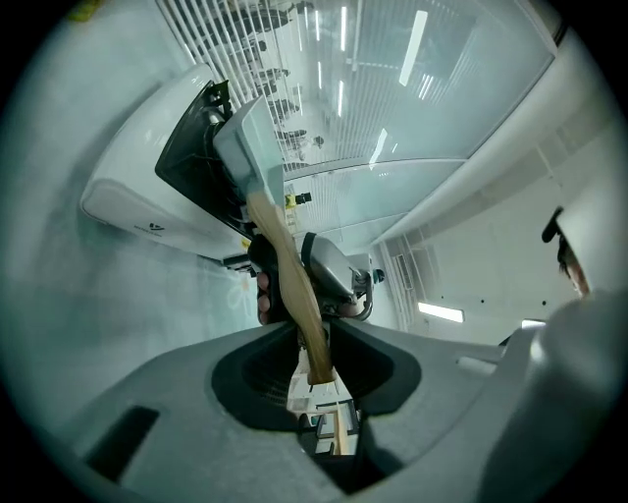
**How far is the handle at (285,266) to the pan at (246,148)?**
10.4 cm.

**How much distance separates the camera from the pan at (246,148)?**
10.5 cm.

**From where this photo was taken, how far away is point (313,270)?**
10.2 cm.

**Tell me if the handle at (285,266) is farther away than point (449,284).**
No.

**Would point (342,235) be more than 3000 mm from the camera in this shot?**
No.

